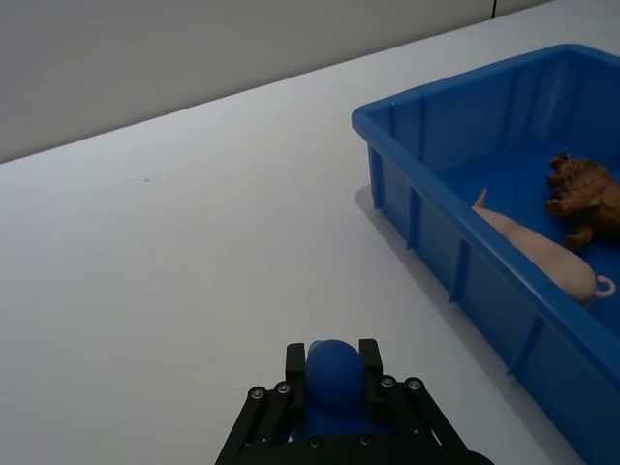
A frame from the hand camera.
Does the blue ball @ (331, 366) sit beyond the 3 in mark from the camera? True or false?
true
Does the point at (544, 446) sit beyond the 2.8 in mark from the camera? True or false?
true
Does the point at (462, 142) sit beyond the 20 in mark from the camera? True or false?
false
